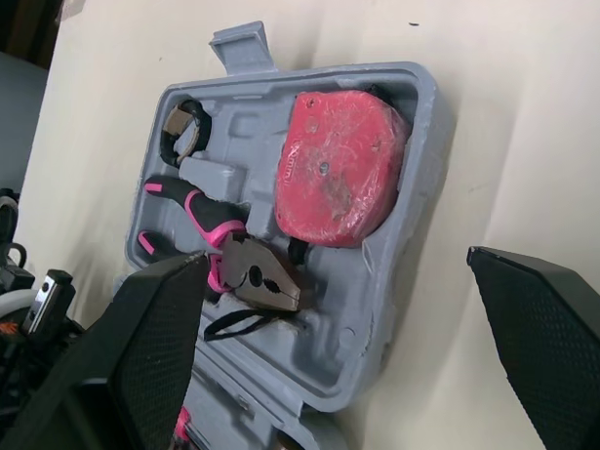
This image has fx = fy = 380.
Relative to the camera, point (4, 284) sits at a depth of 0.28 m.
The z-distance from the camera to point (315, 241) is 0.14 m.
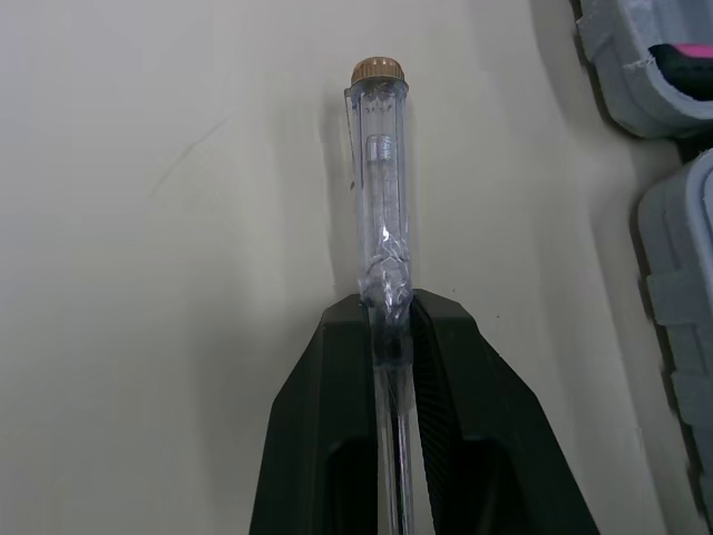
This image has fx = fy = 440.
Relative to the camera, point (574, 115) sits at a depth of 0.12 m.
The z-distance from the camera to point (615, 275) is 0.11 m.
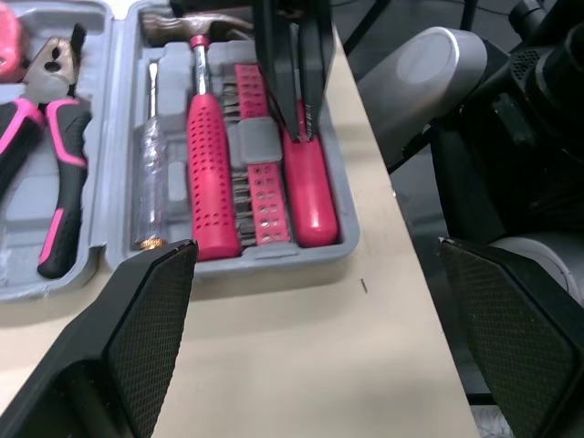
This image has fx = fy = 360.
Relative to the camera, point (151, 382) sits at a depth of 0.07 m.
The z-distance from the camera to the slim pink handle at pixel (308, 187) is 0.18 m.
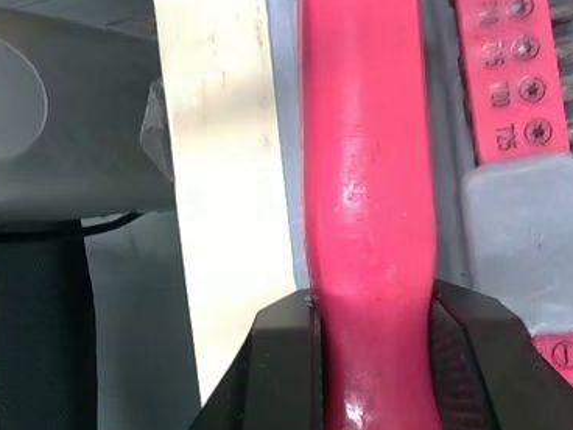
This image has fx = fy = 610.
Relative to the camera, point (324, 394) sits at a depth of 0.09 m.
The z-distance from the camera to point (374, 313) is 0.09 m.
